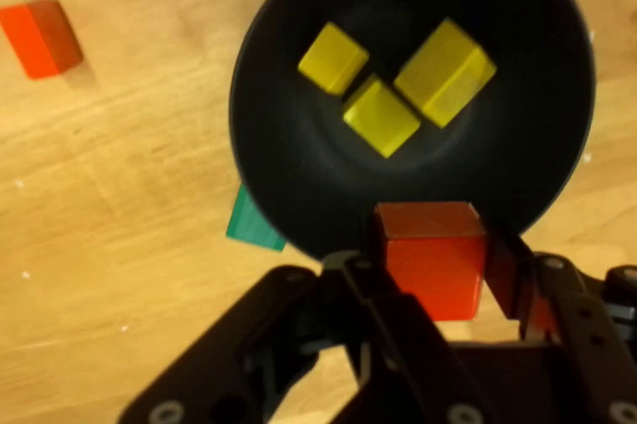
The small yellow block at <333, 59> less wide than 0.01 m?
no
I'd like the distance from the camera to the bowl at <305, 173>. Use a full sentence.
The bowl at <305, 173> has a depth from the camera of 0.268 m.
The larger yellow block at <443, 75> or the red block at <437, 279>, farther from camera? Use a full sentence.
Seen from the camera, of the larger yellow block at <443, 75> and the red block at <437, 279> the further one is the larger yellow block.
camera to the small yellow block at <333, 59> distance pls
Use a full sentence.
The z-distance from the camera to the small yellow block at <333, 59> is 0.229 m.
